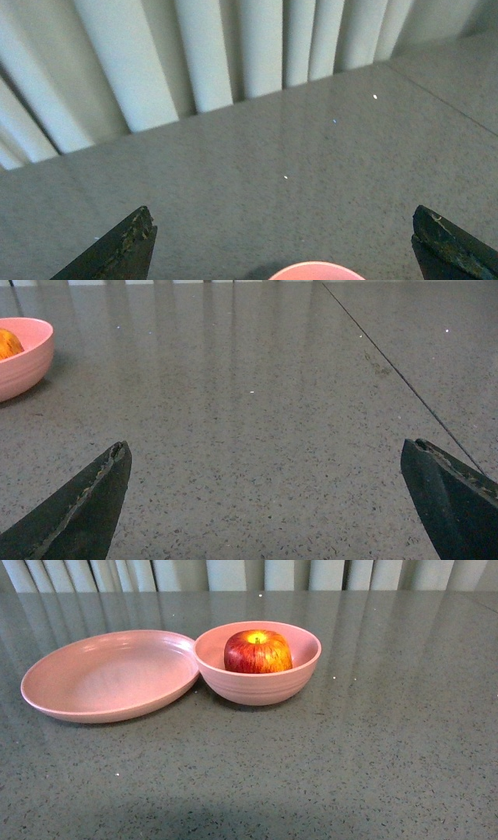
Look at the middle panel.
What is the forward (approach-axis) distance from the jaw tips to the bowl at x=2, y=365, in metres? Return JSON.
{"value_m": 0.180}
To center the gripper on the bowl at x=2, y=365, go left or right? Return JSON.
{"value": "left"}
